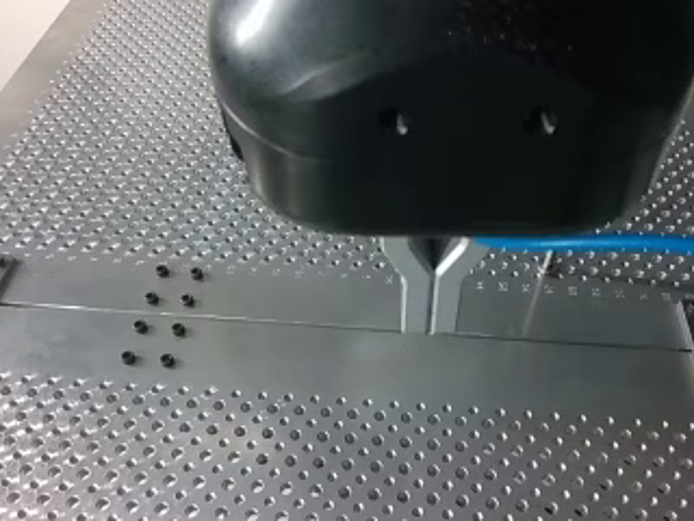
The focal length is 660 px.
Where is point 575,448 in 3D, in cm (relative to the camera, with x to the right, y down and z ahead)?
(16.4, 13.5, 46.3)

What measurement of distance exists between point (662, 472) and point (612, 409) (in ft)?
0.181

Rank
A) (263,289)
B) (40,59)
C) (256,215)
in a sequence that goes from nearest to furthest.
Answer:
(263,289) < (256,215) < (40,59)

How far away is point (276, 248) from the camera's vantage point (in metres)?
0.602

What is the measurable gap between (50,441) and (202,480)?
114 millimetres

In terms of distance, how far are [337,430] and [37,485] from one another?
20.7 centimetres

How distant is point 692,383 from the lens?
497mm

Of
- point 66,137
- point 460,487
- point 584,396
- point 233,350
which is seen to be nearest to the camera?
point 460,487

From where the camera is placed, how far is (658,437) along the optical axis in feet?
1.534

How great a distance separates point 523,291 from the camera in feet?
1.846

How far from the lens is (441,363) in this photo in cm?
51.5

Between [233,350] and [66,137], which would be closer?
[233,350]

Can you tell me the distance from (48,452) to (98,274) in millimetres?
165

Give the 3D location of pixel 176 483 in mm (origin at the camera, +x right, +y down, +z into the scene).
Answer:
(-116, 152, 454)

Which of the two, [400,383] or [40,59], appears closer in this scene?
[400,383]

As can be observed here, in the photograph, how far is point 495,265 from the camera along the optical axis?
1.917 feet

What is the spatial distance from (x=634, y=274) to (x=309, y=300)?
28.8 cm

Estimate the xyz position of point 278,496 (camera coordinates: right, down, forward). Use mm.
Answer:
(-46, 160, 446)

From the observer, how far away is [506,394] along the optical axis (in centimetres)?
49.5

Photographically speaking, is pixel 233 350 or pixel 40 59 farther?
pixel 40 59

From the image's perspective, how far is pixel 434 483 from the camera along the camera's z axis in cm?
44.8

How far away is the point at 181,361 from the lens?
52.1 cm

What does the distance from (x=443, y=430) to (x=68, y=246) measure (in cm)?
37.2
